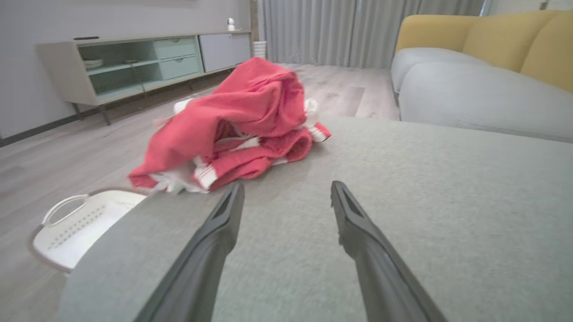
> Which is nearest the camera out of the garment and the white laundry basket?
A) the white laundry basket B) the garment
B) the garment
> what length is the garment
A) 5.6 centimetres B) 21.9 centimetres C) 11.1 centimetres D) 2.9 centimetres
B) 21.9 centimetres
> width of the garment?
A) 9.9 centimetres B) 20.2 centimetres
A) 9.9 centimetres
